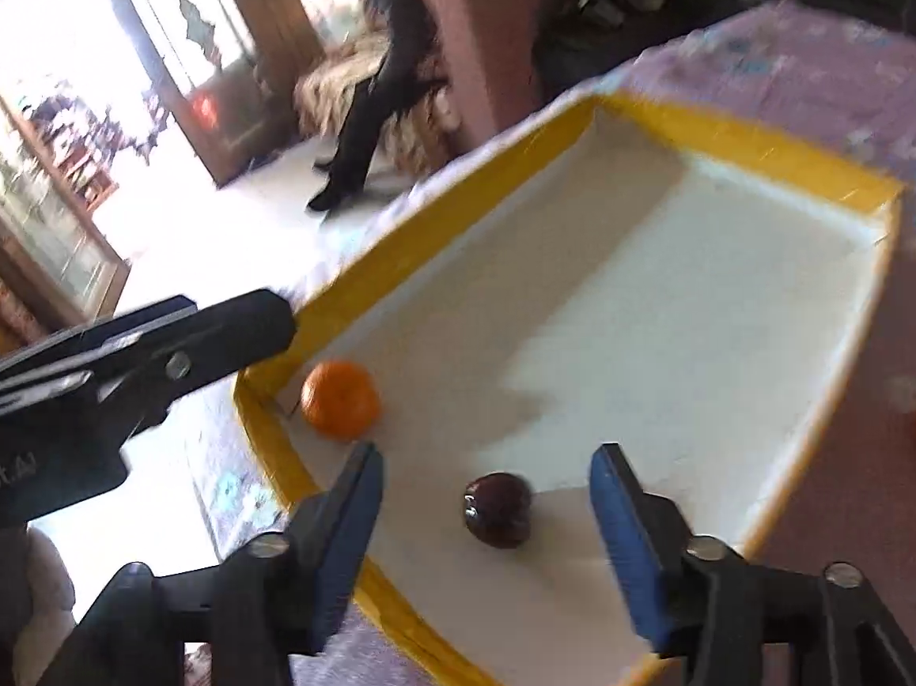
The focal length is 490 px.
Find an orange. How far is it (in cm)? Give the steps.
Pixel: (342, 388)
Edges: (301, 391), (381, 410)
Apparent size = sqrt((381 - 301)^2 + (410 - 391)^2) = 82 px
True size ≈ 3.9 cm
Depth = focal length * true size / apparent size = 490 * 3.9 / 82 = 23.3 cm
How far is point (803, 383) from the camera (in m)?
0.18
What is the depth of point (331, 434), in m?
0.21
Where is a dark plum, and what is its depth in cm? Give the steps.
Pixel: (497, 509)
Edges: (462, 508), (531, 512)
Apparent size = sqrt((531 - 462)^2 + (512 - 508)^2) = 69 px
True size ≈ 2.5 cm
Depth = focal length * true size / apparent size = 490 * 2.5 / 69 = 17.8 cm
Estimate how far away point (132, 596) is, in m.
0.06
